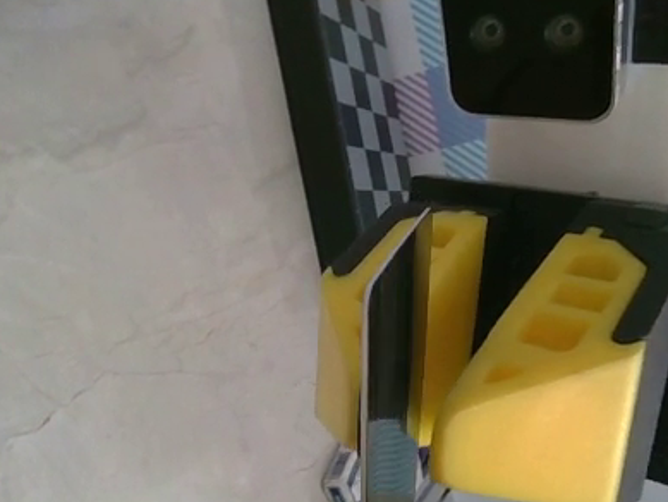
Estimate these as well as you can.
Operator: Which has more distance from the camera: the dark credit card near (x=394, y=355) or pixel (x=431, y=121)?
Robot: Pixel (x=431, y=121).
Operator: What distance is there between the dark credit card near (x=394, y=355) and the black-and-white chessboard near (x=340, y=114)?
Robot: 52.5 centimetres.
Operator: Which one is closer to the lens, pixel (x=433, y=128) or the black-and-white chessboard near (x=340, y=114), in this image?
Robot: The black-and-white chessboard near (x=340, y=114).
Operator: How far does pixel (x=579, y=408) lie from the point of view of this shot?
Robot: 10.8 centimetres.
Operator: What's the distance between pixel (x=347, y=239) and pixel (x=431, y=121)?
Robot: 22.7 centimetres.
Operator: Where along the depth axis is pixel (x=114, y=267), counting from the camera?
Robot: 38.8 centimetres.
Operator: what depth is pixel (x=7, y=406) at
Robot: 31.0 centimetres.
